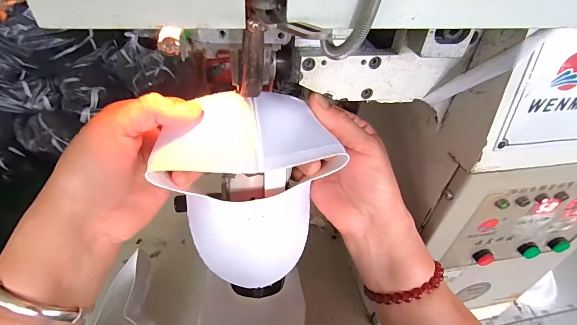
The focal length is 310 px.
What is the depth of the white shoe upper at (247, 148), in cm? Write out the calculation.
Edges: (162, 129), (294, 267)
Real size ≈ 14.5 cm
Apparent size = √((294 − 162)² + (267 − 129)²) = 191 px
Distance from the camera = focal length × real size ÷ apparent size = 310 × 14.5 ÷ 191 = 23.5 cm
